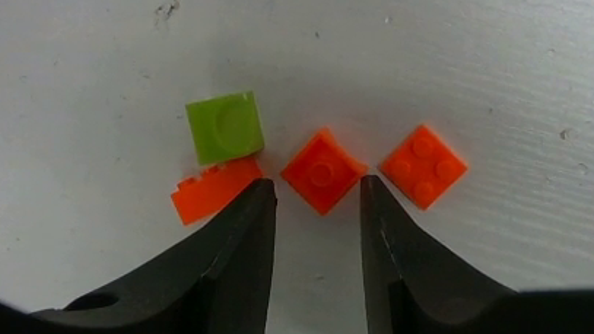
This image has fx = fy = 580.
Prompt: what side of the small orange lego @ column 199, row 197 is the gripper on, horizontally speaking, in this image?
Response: right

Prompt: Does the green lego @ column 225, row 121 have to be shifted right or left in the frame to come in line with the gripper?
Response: right

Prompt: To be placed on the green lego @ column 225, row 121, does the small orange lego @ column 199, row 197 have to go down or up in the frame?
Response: up

